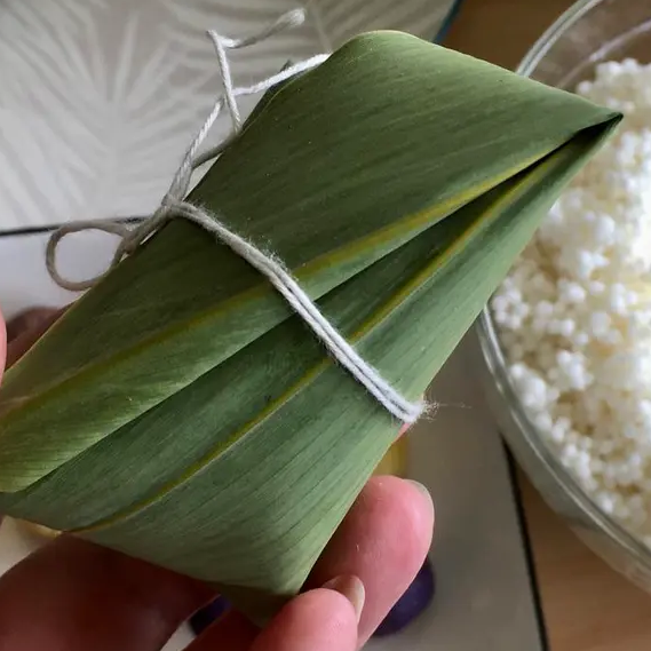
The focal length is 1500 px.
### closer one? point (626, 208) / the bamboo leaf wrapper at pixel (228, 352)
The bamboo leaf wrapper at pixel (228, 352).

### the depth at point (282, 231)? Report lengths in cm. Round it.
22 centimeters.

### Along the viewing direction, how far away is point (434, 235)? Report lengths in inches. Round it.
9 inches.

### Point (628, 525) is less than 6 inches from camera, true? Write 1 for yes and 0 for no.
0

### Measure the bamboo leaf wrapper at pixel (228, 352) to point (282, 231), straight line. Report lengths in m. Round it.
0.02 meters.

